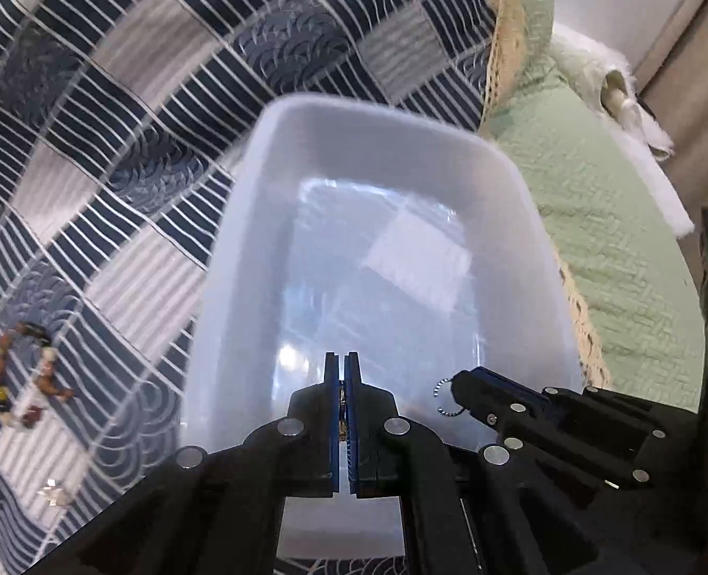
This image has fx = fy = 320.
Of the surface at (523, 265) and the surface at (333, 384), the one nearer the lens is the surface at (333, 384).
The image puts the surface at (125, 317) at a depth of 17.1 cm.
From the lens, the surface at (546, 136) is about 27.8 cm away.
